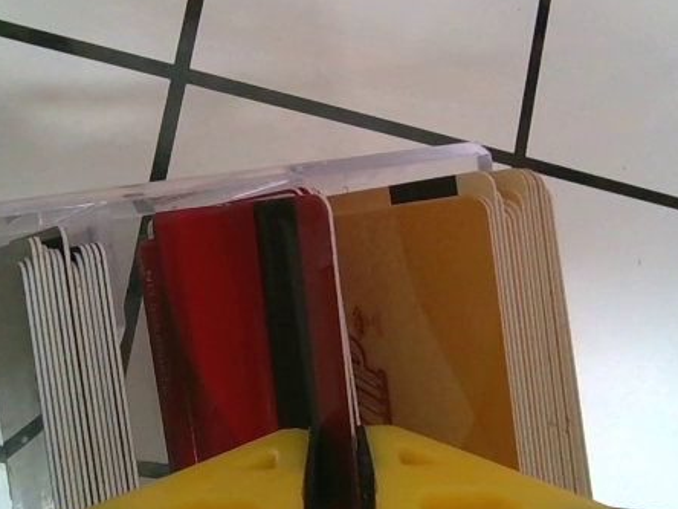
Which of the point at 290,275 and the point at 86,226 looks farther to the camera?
the point at 86,226

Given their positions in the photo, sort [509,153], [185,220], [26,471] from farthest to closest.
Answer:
[509,153] → [26,471] → [185,220]

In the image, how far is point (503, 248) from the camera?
3.55 inches

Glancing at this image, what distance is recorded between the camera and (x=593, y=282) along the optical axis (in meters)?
0.187

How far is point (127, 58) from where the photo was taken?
0.149 m

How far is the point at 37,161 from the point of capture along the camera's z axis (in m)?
0.144

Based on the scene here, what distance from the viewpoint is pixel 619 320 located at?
19.0cm

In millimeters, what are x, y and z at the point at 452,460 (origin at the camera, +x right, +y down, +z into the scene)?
(14, 26, 78)

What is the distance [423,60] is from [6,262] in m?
0.122

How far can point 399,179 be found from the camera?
0.169 metres

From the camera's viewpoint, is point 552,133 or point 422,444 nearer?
point 422,444

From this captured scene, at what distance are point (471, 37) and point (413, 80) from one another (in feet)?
0.075

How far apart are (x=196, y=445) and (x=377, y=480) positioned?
51mm

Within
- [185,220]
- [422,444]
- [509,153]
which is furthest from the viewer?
[509,153]

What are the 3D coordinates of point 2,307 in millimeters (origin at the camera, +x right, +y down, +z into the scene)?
(-80, 13, 142)

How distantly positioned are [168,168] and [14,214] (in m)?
0.038

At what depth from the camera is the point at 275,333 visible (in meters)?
0.103

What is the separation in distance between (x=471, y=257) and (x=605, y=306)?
11.6 cm

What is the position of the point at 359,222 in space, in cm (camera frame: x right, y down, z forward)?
(0.4, -0.6, 10.5)

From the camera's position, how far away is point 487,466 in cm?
7.6

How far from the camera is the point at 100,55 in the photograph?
0.147 metres

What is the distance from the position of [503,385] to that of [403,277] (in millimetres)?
23
